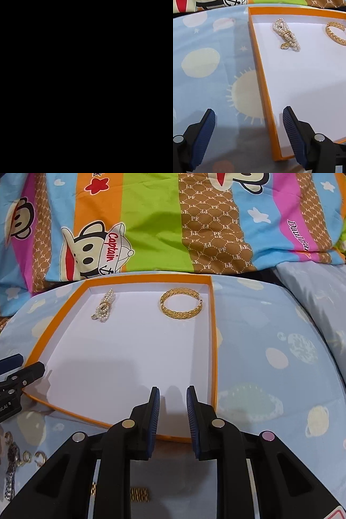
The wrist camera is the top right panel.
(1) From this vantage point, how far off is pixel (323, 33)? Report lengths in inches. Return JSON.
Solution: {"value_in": 8.8}
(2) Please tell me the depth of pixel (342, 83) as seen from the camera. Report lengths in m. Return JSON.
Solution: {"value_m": 0.167}
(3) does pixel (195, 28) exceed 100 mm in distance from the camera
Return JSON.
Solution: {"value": true}
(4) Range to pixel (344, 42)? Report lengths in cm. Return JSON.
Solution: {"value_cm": 20.8}
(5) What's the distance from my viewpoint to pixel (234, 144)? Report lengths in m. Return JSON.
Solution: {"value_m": 0.122}
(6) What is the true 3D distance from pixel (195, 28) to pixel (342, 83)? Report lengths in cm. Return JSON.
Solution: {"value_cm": 23.5}
